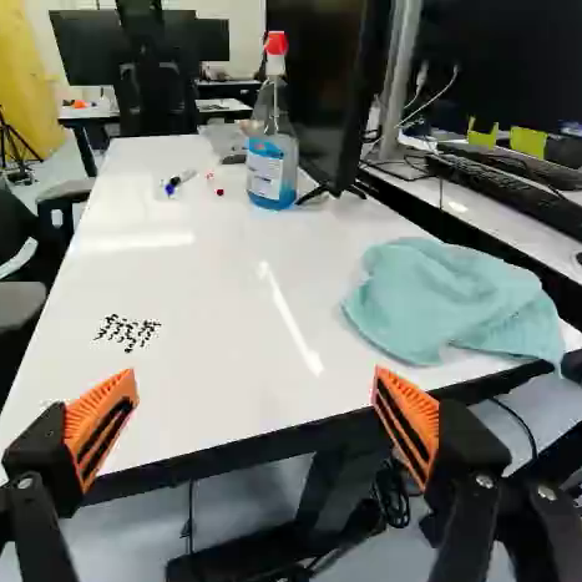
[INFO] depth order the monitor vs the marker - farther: The marker.
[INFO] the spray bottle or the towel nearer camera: The towel.
